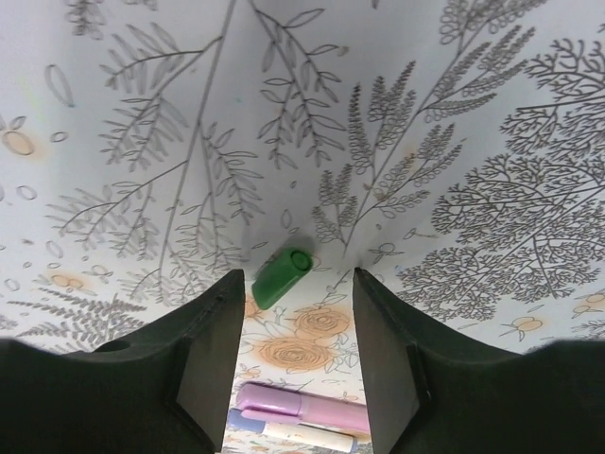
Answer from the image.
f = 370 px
If the photo is trimmed a little at a time from the top, which of the purple-blue cap seen at (259,427) or the small green plastic cap seen at (293,264) gets cut off first?
the small green plastic cap
A caption banner slides in from one edge of the photo. From which edge, bottom or top, must it come to cover the purple-blue cap seen at (259,427) before the small green plastic cap seen at (293,264)?
bottom
